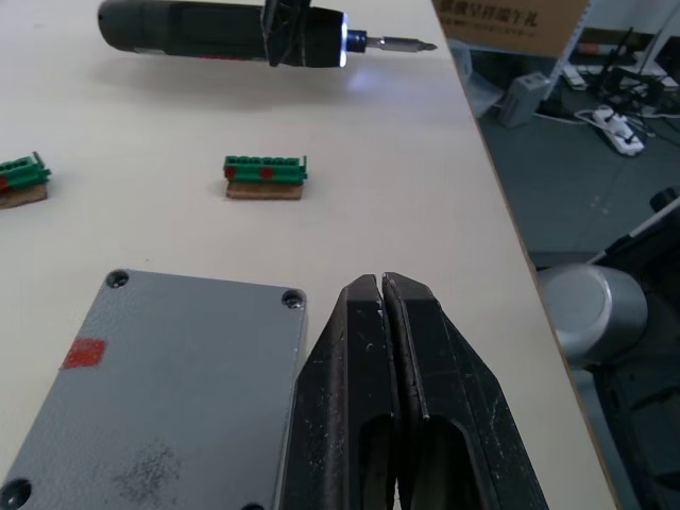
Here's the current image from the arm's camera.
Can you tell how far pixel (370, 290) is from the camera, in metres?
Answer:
It's 0.082 metres away.
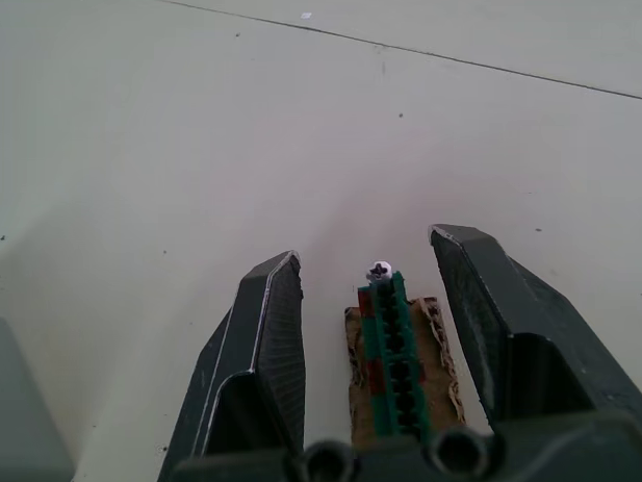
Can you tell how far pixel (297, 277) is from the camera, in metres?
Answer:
It's 0.100 metres away.
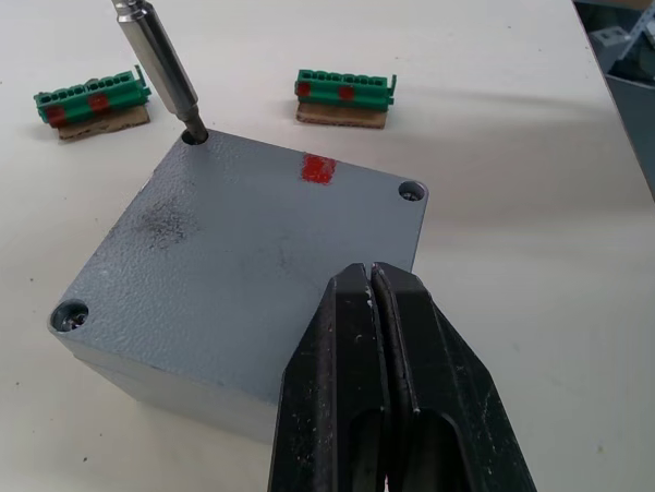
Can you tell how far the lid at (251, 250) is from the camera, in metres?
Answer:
It's 0.110 metres away.
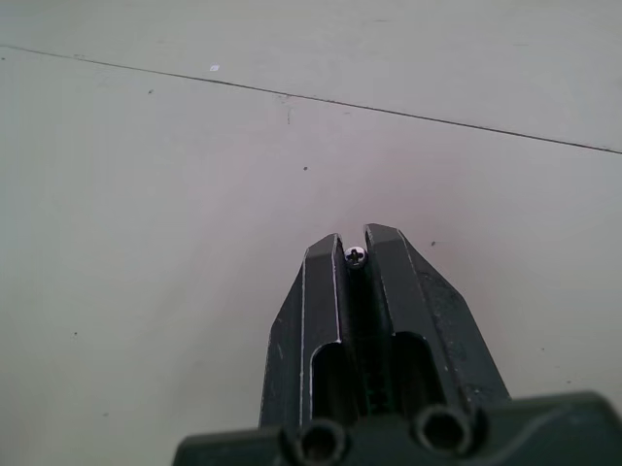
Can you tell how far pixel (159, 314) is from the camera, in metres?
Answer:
It's 0.108 metres away.
